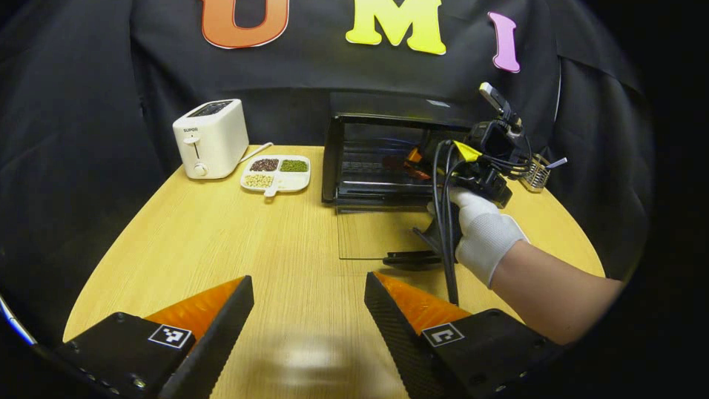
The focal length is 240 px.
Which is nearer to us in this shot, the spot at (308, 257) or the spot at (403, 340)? spot at (403, 340)
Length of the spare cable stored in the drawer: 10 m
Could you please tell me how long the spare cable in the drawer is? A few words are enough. 10 m
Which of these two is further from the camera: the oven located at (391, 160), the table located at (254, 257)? oven
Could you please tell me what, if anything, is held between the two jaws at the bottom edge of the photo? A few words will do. Nothing; they're empty.
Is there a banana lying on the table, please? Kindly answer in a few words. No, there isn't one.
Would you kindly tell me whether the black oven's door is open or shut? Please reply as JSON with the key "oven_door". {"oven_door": "open"}
